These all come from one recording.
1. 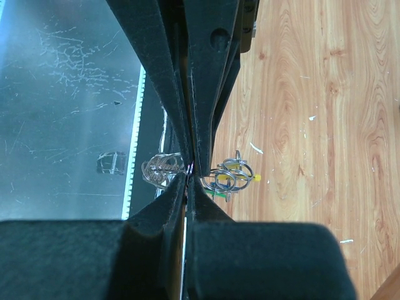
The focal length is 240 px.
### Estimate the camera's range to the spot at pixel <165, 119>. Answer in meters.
0.51 m.

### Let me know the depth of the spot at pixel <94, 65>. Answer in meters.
0.53 m.

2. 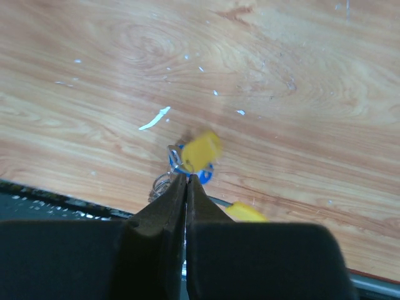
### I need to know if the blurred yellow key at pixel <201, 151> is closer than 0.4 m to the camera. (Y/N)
Y.

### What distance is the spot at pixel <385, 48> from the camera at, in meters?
0.17 m.

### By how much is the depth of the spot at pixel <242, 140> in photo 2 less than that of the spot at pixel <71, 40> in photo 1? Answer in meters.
0.34 m.

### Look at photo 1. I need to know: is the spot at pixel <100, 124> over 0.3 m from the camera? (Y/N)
Y.

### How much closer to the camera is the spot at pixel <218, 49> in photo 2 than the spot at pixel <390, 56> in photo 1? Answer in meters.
0.36 m.

